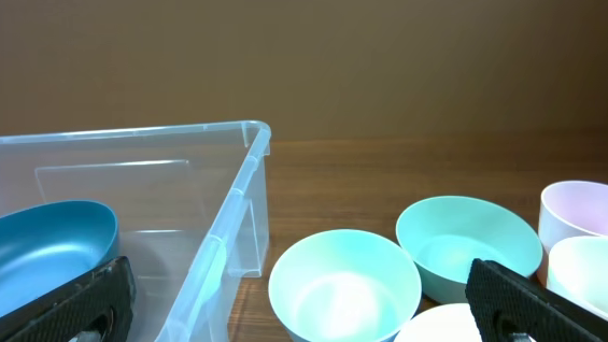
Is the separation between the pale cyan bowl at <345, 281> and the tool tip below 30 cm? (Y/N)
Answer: Y
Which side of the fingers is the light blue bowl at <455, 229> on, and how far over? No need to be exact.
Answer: right: 15 cm
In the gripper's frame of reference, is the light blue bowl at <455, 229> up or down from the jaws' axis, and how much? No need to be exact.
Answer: down: 16 cm
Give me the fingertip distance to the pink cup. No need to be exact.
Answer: about 32 cm
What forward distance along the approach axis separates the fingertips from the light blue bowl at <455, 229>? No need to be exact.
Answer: about 23 cm
